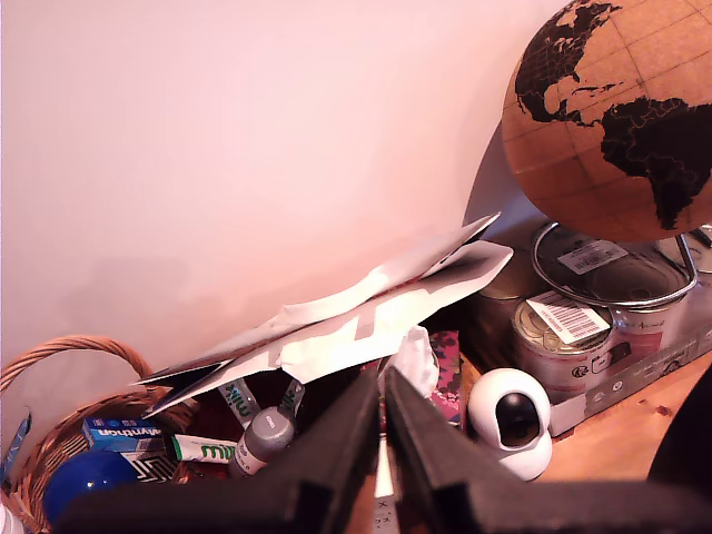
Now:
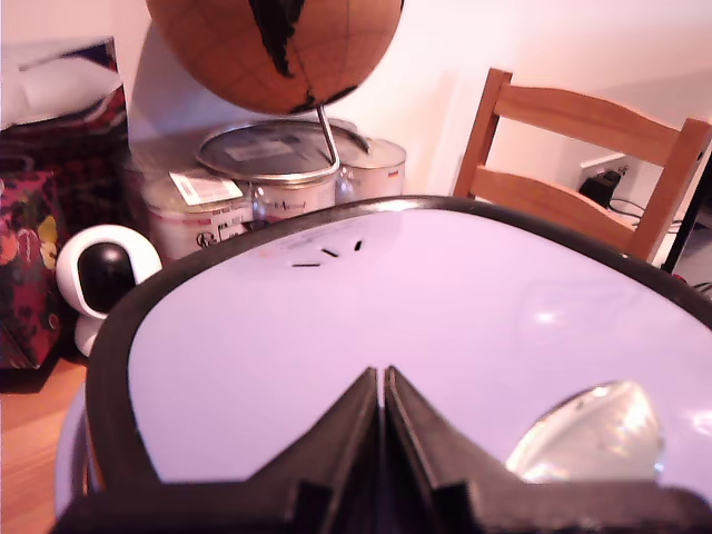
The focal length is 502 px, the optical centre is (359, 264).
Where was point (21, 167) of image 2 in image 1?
[429, 331]
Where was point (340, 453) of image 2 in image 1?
on the gripper
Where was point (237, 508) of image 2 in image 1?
on the gripper
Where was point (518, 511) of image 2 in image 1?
on the gripper
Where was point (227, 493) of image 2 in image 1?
on the gripper
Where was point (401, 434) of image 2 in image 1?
on the gripper
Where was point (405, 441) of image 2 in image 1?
on the gripper
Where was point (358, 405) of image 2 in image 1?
on the gripper
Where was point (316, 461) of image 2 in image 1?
on the gripper
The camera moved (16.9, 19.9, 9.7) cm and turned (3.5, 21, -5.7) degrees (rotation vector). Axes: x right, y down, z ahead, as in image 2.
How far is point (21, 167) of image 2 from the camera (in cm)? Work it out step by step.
Same point in image 1: (429, 331)
Lens distortion: small
Without the rotation = (429, 331) rotated by (-3.5, -21, 5.7) degrees = (234, 362)
Shift in x = 234 − 21 = 213 px
Pixels from centre = 234 − 359 = -125 px
Depth = (focal length × move right − pixels from centre × move ahead) / shift = (502 × 16.9 − (-125) × 9.7) / 213 = (8483.8 − (-1212.5)) / 213 = 9696.3 / 213 = 45.5 cm
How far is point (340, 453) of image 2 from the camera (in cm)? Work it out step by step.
Same point in image 1: it moves with the camera, so can't triangulate
Depth ≈ 8.8 cm
